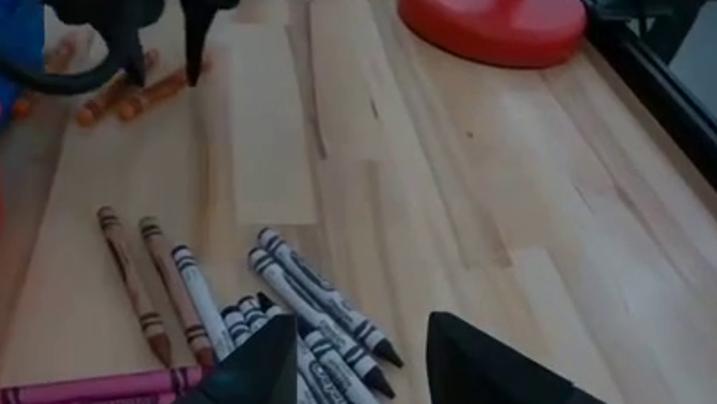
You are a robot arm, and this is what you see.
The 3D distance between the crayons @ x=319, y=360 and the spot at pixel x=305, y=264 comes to 51 mm.
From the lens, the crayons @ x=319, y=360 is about 230 mm away.
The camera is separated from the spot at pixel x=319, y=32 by 436 mm.
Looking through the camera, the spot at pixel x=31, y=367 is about 210 mm away.
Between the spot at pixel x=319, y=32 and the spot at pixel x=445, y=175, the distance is 166 mm.
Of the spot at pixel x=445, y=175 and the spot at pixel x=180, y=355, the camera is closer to the spot at pixel x=180, y=355.
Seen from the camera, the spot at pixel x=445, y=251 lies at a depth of 296 mm.
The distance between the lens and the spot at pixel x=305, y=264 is 266 mm.
